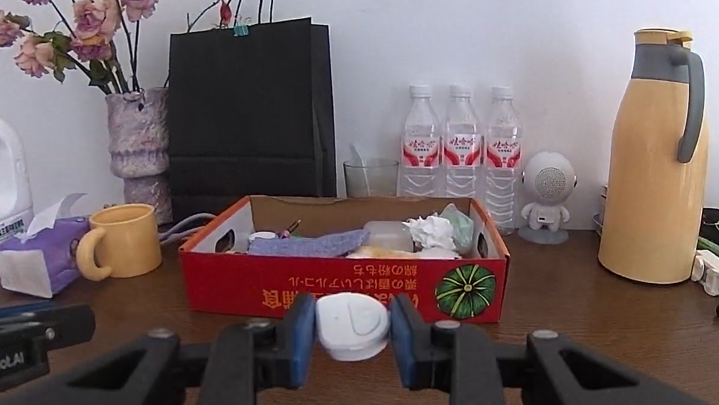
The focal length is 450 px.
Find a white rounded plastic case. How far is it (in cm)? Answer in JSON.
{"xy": [353, 326], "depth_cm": 12.1}
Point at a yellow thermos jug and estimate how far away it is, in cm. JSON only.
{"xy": [652, 185], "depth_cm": 45.7}
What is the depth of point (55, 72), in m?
0.632
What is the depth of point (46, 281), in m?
0.455
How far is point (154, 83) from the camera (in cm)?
79.4
